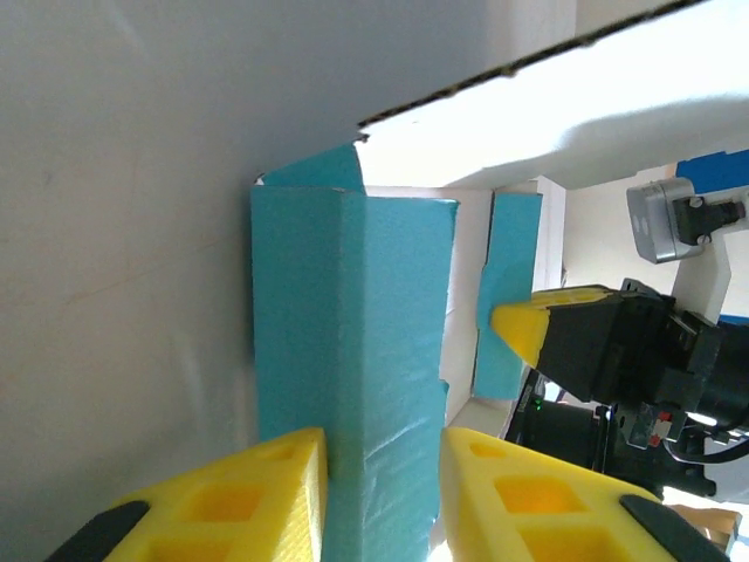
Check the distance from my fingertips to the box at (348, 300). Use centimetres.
~3.3 centimetres
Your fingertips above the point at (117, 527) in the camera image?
yes
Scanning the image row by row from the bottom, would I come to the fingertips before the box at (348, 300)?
yes
